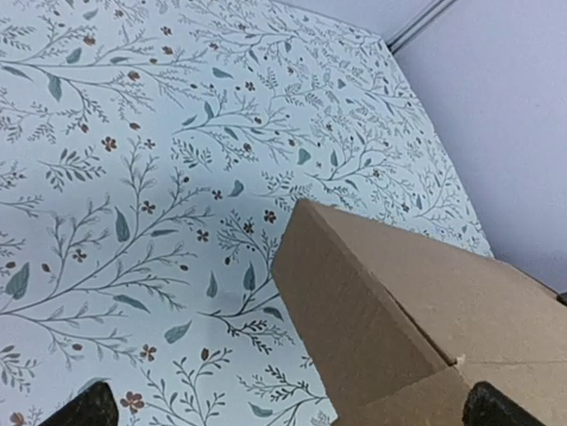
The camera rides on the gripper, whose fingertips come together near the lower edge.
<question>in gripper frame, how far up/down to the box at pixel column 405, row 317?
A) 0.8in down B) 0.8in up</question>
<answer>A) 0.8in down</answer>
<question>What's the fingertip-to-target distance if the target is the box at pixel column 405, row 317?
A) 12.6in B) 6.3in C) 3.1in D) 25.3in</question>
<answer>C) 3.1in</answer>
